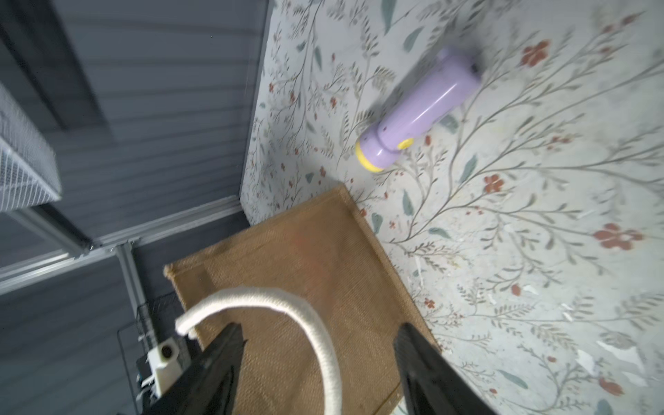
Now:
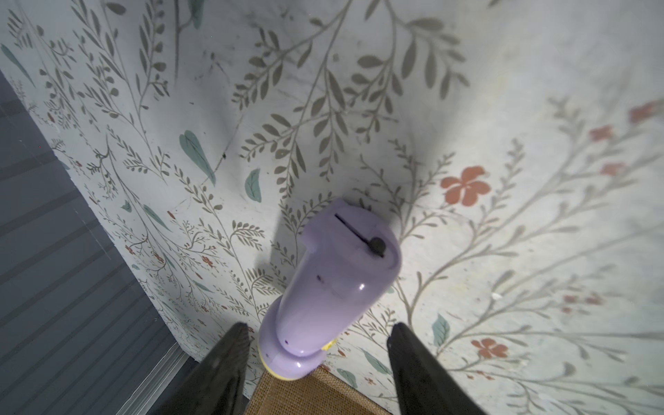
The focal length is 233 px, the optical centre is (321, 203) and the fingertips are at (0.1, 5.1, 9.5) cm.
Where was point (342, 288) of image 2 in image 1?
[449, 79]
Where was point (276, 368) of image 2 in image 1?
[366, 149]
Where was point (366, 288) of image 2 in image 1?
[460, 86]
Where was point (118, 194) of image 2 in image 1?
[301, 34]
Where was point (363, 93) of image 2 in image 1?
out of view
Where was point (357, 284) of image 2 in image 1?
[459, 81]
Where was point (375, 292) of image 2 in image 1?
[461, 90]
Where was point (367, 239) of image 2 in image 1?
[472, 63]
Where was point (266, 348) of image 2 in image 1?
[367, 136]
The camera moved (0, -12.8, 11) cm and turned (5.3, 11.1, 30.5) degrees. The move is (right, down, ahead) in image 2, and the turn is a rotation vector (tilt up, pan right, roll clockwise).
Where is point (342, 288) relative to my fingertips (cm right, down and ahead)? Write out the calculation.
Match in image 1: (449, 79)
Lens distortion: small, but non-square pixels can throw off triangulation
Depth by eye ~ 8.3 cm
Right of the camera ~ 0.7 cm
Down from the camera ~ 2.8 cm
From the fingertips = (right, down, depth) - fingertips = (0.7, 2.8, 8.3) - (0.1, 5.1, 9.5) = (0.6, -2.3, -1.2) cm
Between the fingers? no
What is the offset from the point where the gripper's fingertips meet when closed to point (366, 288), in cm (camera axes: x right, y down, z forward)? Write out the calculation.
Match in image 1: (460, 86)
Lens distortion: small, but non-square pixels can throw off triangulation
Depth by eye ~ 8.3 cm
Right of the camera ~ 1.6 cm
Down from the camera ~ 2.8 cm
From the fingertips = (right, down, depth) - fingertips = (1.6, 2.8, 8.3) - (0.1, 5.1, 9.5) = (1.5, -2.3, -1.2) cm
Between the fingers? no
